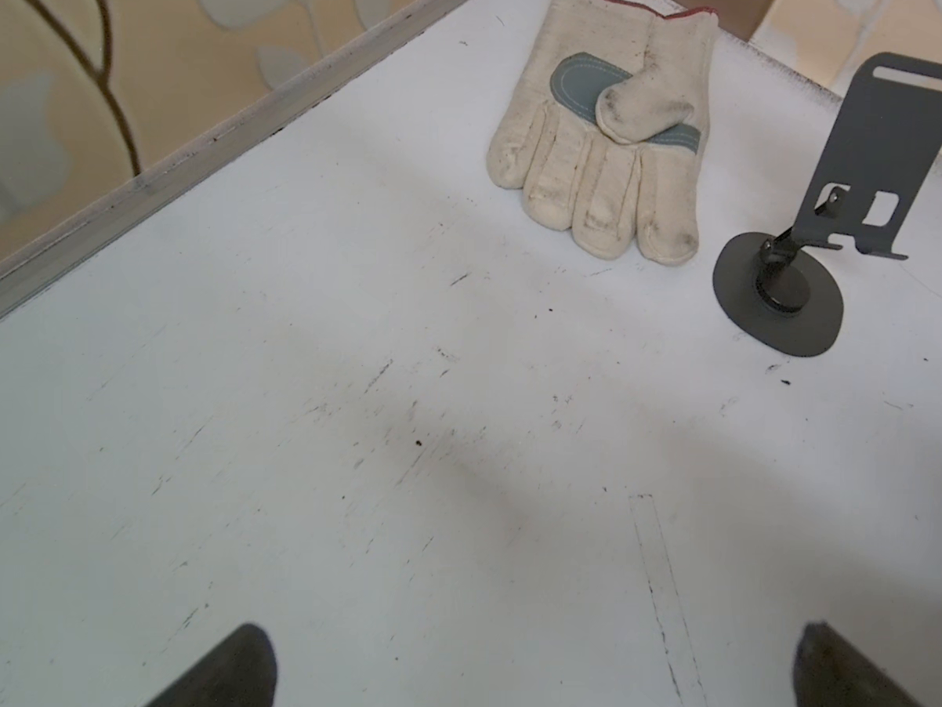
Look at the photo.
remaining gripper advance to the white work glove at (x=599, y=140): 0.297 meters
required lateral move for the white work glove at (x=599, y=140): right
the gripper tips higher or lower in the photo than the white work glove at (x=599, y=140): lower
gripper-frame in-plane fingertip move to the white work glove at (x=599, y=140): right 0.041 meters, up 0.051 meters
